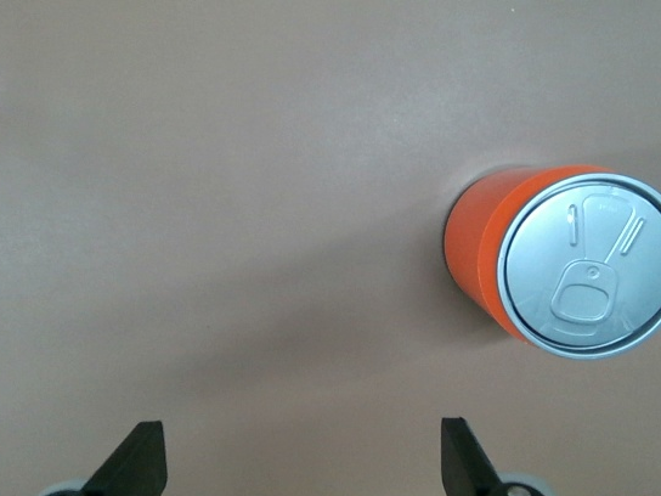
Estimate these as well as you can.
**Question:** What is the depth value of pixel [6, 28] in cm?
**Answer:** Approximately 57.7 cm.

**Question:** In the actual world, pixel [201, 29] is how far from pixel [10, 112] in cm?
**Answer:** Approximately 26.5 cm.

**Question:** Depth of pixel [201, 29] from the viewer in cm?
**Answer:** Approximately 56.5 cm.

**Question:** I'd like to know the distance between pixel [6, 28] and pixel [366, 122]. (in cm)
**Answer:** Approximately 45.4 cm.

